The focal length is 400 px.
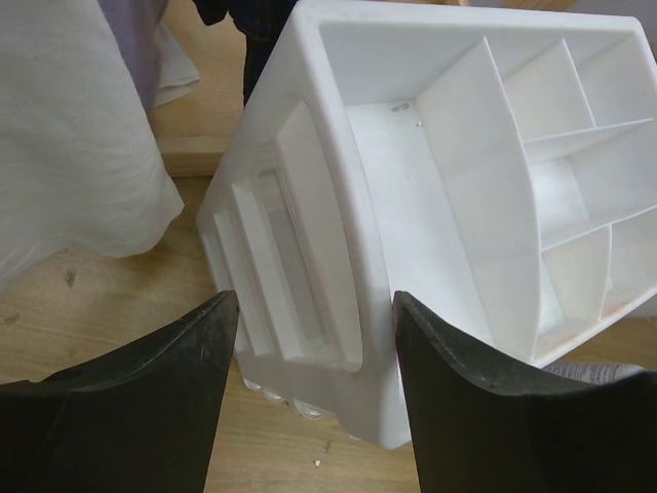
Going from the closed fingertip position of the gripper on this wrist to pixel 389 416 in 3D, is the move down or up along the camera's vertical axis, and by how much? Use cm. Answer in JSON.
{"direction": "down", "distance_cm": 4.2}

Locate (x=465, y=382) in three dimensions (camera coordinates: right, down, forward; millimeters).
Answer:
(24, 24, 72)

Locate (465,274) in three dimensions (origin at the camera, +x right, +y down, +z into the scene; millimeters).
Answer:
(74, 13, 221)

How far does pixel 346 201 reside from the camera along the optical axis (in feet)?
0.44

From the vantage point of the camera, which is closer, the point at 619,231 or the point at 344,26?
the point at 344,26

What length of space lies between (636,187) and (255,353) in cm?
26.4

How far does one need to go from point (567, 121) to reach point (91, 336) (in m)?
0.36

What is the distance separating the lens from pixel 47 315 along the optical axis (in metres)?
0.31

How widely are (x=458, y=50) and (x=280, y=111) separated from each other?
9.1cm

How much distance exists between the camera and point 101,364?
0.270 feet

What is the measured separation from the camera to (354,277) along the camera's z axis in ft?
0.45

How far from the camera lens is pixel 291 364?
0.723 feet

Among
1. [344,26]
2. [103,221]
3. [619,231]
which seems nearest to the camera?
[344,26]

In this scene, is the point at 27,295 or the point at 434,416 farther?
the point at 27,295

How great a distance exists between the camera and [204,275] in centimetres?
36.1

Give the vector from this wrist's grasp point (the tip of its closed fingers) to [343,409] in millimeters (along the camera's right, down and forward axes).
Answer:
(12, 50, 26)

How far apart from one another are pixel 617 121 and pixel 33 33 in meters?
0.28

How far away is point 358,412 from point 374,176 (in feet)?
0.38

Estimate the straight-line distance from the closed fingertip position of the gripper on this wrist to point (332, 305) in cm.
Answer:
2.6

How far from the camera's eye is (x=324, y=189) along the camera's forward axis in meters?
0.17

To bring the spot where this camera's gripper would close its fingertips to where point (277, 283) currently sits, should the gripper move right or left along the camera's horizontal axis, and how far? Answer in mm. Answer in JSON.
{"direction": "left", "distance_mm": 24}

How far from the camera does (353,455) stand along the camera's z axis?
1.268 feet

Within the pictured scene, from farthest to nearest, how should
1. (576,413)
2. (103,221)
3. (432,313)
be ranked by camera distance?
1. (103,221)
2. (432,313)
3. (576,413)

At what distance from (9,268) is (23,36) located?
12.9cm

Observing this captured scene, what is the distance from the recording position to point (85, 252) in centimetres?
32.4

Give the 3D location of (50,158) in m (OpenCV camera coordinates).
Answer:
(-0.088, -0.029, 0.125)

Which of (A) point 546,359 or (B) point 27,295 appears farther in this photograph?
(B) point 27,295
